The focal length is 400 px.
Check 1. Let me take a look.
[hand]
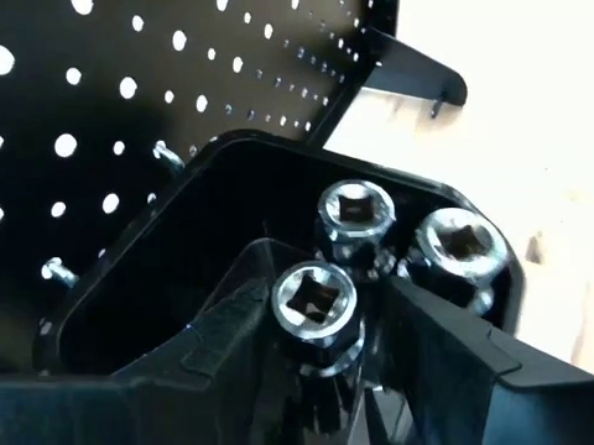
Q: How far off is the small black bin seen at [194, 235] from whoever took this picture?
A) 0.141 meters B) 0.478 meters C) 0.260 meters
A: A
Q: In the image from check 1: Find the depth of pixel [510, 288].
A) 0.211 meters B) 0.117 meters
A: B
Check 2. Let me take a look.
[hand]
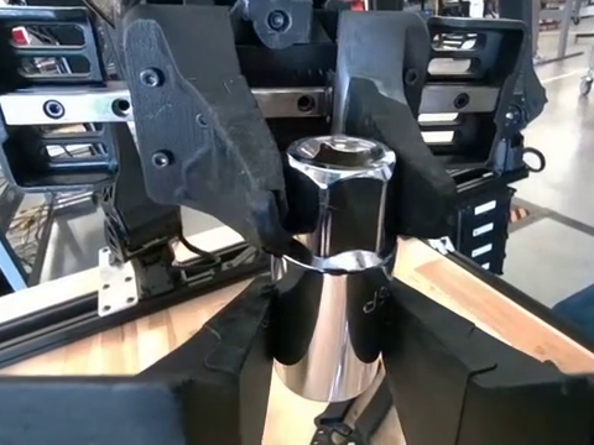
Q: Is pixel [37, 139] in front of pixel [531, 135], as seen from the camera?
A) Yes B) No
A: A
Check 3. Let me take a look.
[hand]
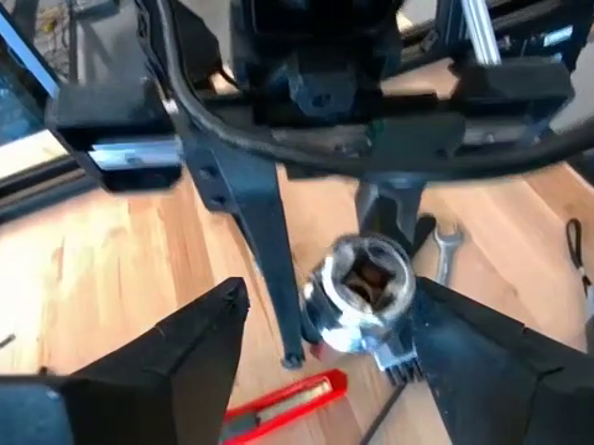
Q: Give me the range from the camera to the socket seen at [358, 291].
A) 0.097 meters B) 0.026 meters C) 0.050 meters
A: A
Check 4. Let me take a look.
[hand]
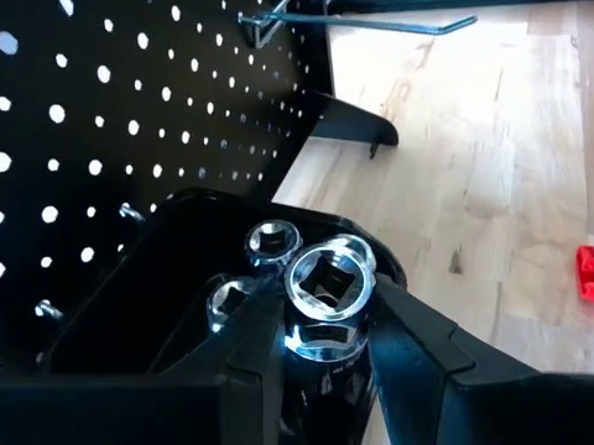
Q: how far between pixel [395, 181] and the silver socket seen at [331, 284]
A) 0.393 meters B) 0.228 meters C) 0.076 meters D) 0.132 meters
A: B
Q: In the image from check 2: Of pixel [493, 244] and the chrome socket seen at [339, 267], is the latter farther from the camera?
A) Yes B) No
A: B
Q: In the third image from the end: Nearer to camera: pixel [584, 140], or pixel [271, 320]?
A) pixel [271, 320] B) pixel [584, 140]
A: A
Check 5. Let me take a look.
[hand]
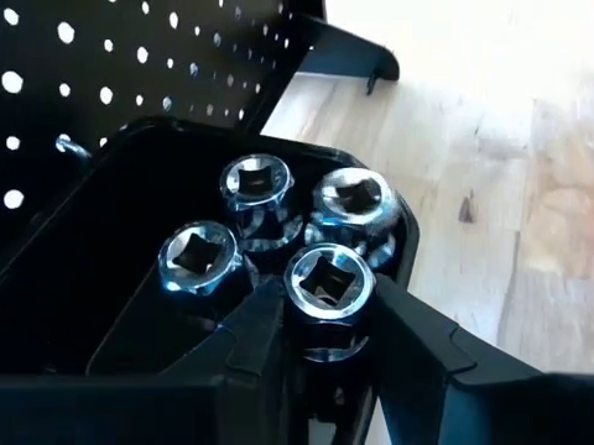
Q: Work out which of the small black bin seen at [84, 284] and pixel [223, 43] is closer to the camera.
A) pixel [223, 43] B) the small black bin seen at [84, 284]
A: B
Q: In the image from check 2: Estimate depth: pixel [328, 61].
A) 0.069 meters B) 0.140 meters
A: B
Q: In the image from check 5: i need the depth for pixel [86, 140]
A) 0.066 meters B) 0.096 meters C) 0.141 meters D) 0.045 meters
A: C
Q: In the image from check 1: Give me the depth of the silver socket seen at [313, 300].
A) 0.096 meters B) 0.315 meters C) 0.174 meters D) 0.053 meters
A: A
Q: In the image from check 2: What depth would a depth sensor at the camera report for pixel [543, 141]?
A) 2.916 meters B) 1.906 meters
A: A
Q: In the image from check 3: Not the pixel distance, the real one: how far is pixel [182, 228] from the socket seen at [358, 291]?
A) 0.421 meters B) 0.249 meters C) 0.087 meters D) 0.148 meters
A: A
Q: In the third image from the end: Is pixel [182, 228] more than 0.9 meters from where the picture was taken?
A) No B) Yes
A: A
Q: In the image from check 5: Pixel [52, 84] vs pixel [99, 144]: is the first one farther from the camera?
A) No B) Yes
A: A
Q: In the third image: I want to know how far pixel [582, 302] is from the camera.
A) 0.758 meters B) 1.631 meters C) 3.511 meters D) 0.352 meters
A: D
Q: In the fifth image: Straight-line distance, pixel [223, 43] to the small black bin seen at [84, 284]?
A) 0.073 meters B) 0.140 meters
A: B
